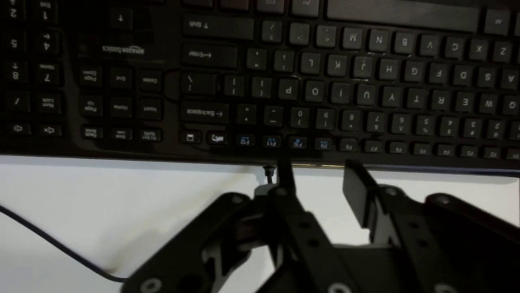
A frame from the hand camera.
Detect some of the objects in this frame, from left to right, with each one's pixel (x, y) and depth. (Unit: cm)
- black cable: [9, 213], 22.9 cm
- black cable: [269, 170], 22.9 cm
- black computer keyboard: [425, 85], 21.8 cm

